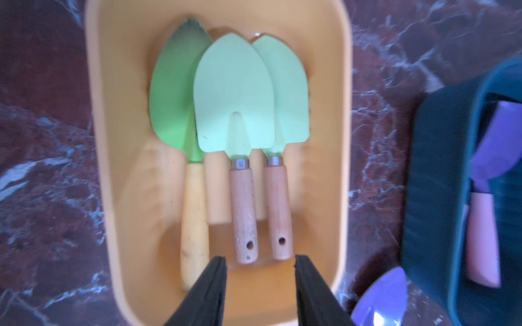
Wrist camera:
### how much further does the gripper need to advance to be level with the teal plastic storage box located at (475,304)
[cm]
5.4 centimeters

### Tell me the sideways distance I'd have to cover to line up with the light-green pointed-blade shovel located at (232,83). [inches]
0.9 inches to the left

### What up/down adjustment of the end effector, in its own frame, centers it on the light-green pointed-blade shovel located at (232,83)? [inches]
2.9 inches up

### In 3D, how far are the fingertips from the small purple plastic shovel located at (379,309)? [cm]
23.1 centimeters

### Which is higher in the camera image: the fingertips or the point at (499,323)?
the fingertips

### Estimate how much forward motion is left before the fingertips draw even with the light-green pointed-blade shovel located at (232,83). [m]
0.110 meters

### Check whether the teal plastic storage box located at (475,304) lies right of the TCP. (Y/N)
Y

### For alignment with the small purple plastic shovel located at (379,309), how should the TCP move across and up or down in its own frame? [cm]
14.8 centimeters to the right; 16.6 centimeters down

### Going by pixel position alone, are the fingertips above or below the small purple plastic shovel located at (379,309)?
above

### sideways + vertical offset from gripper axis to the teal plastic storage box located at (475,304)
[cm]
24.7 centimeters to the right; 14.2 centimeters down

